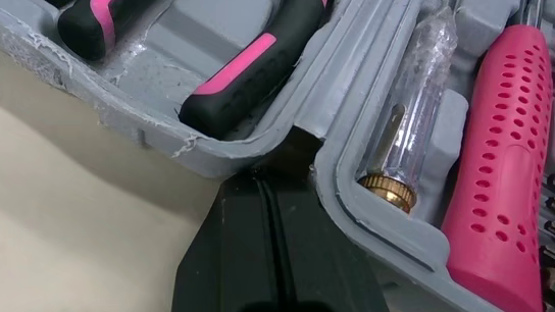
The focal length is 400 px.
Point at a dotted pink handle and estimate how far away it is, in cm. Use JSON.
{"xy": [490, 222], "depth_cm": 9.2}
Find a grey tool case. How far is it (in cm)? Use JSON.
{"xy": [195, 29], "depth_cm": 11.2}
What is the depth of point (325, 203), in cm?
8.2
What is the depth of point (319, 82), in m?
0.101
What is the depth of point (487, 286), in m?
0.084
